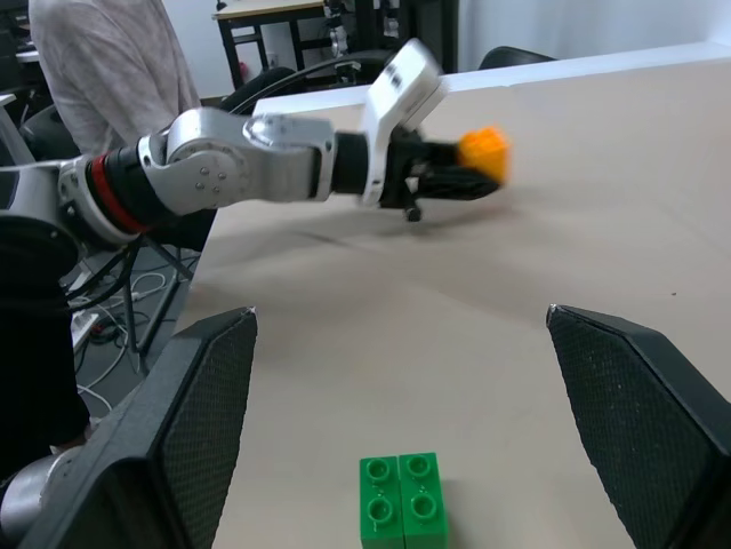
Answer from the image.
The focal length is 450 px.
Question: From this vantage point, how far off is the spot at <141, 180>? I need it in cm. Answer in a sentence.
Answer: Along the camera's viewing axis, the spot at <141, 180> is 31.8 centimetres out.

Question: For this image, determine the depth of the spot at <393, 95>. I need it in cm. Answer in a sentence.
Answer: Looking through the camera, the spot at <393, 95> is about 32.9 centimetres away.

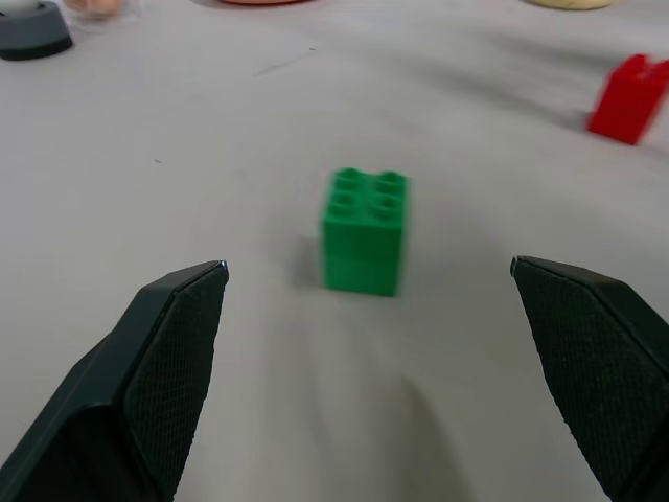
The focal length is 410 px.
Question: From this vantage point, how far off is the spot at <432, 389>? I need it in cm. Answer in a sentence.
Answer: Along the camera's viewing axis, the spot at <432, 389> is 13.4 centimetres out.

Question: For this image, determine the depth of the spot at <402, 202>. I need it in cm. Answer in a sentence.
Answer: Looking through the camera, the spot at <402, 202> is about 14.8 centimetres away.

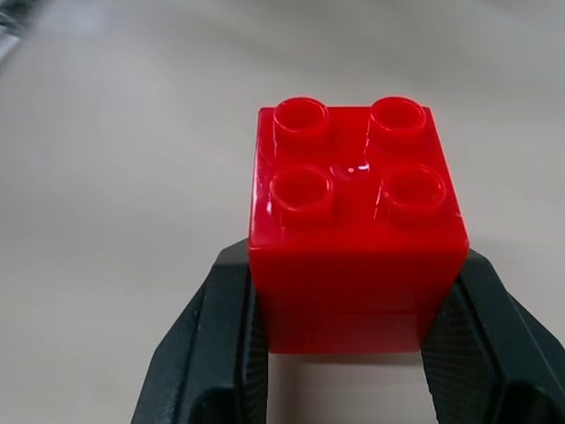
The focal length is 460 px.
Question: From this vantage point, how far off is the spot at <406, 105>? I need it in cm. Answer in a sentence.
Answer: Along the camera's viewing axis, the spot at <406, 105> is 7.9 centimetres out.

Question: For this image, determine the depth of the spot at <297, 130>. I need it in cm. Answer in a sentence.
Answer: Looking through the camera, the spot at <297, 130> is about 7.6 centimetres away.

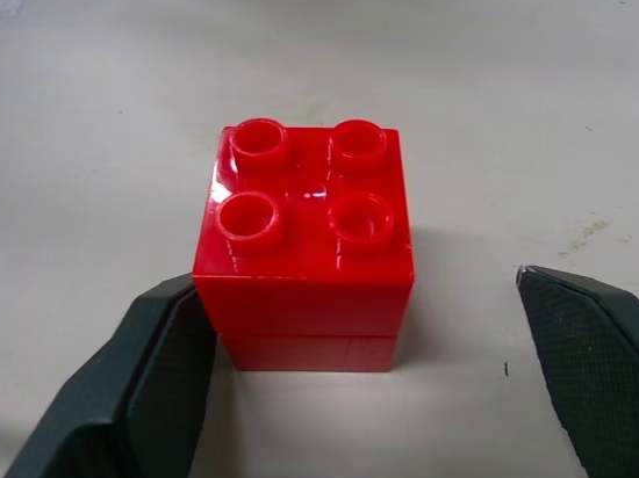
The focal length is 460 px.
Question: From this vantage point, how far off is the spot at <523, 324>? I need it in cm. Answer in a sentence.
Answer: Along the camera's viewing axis, the spot at <523, 324> is 10.0 centimetres out.

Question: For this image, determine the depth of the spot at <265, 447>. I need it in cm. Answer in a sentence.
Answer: Looking through the camera, the spot at <265, 447> is about 8.8 centimetres away.

